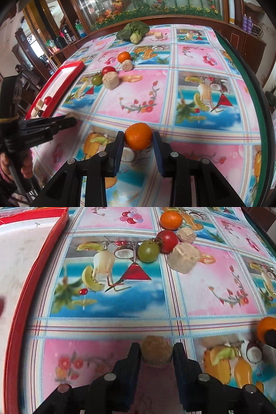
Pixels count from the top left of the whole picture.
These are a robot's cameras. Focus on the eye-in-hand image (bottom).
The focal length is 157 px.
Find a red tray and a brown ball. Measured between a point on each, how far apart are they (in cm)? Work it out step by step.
Red tray: at (38, 264), depth ≈ 12.4 cm
Brown ball: at (156, 349), depth ≈ 11.0 cm
Offset across the image ≈ 14.2 cm
Depth offset = 12.4 − 11.0 = 1.4 cm
Straight-line distance = √(offset across the image² + depth offset²) = √(14.2² + 1.4²) = 14.3 cm
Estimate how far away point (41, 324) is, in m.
0.121
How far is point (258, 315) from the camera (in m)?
0.190
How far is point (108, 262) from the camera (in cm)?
17.4
